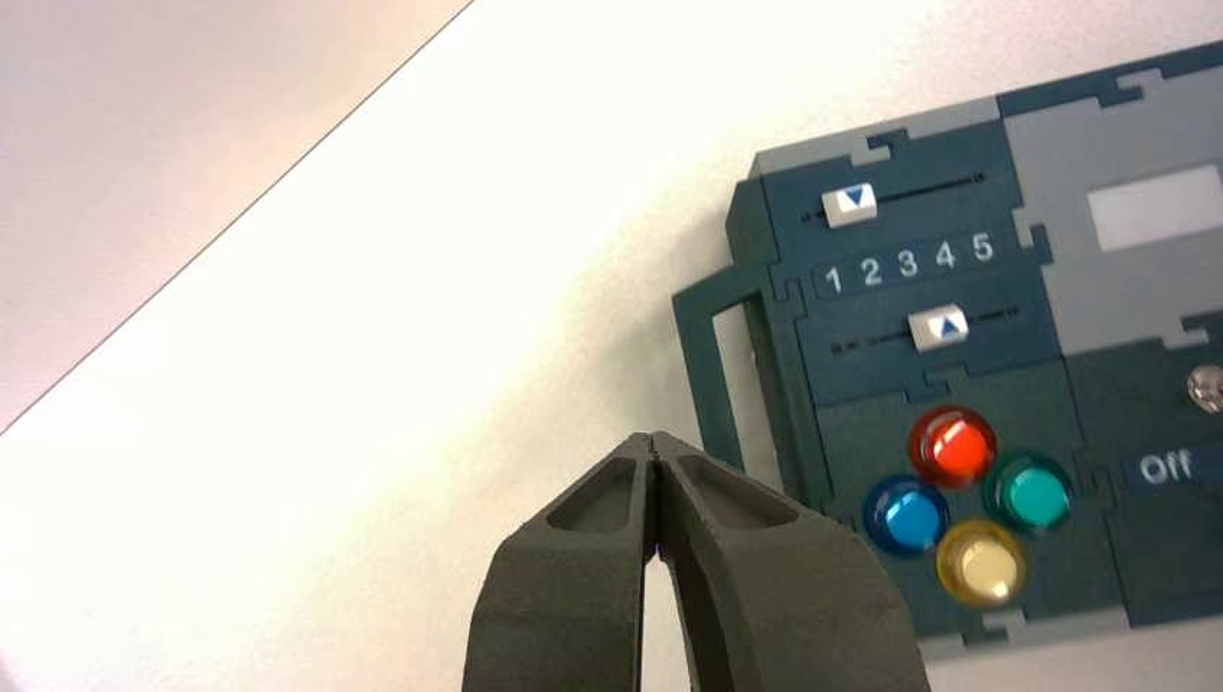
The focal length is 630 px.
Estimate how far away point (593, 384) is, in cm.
35.7
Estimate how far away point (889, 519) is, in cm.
25.0
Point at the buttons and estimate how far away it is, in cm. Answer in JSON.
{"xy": [955, 446], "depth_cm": 24.7}
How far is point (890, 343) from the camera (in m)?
0.256
